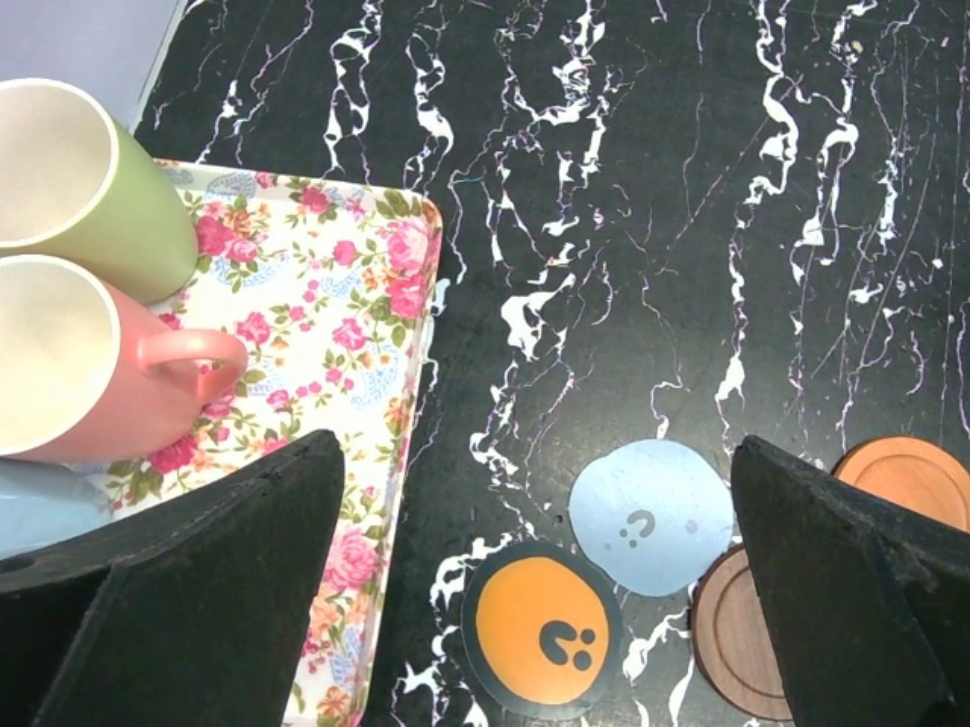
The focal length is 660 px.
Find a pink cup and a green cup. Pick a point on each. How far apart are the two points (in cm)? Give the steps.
Pink cup: pixel (59, 379), depth ~ 31.5 cm
Green cup: pixel (41, 182), depth ~ 31.9 cm
Difference in the image plane ~ 9.8 cm
Depth difference = 31.9 - 31.5 = 0.4 cm
Total distance = sqrt(difference in the image plane**2 + depth difference**2) = sqrt(9.8**2 + 0.4**2) = 9.8 cm
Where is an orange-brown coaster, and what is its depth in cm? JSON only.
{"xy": [899, 468], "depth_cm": 36.6}
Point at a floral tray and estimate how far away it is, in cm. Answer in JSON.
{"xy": [309, 283], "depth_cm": 37.7}
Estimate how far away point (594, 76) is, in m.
0.423
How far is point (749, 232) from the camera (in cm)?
40.3
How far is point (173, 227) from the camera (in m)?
0.335
